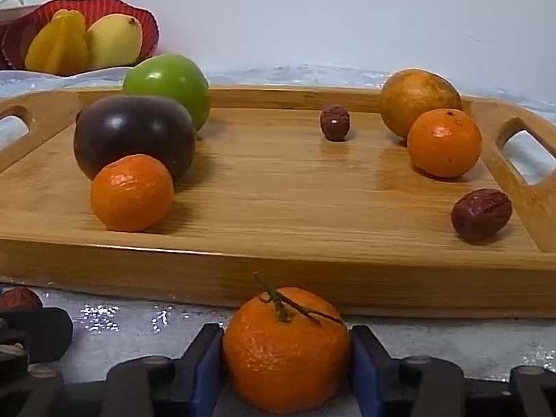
Hey, how wide's the stemmed mandarin?
(A) 18 millimetres (B) 59 millimetres (C) 10 millimetres (D) 33 millimetres
-> (D)
Checking: how far is the stemmed mandarin from my camera right now?
(A) 123 millimetres (B) 254 millimetres
-> (A)
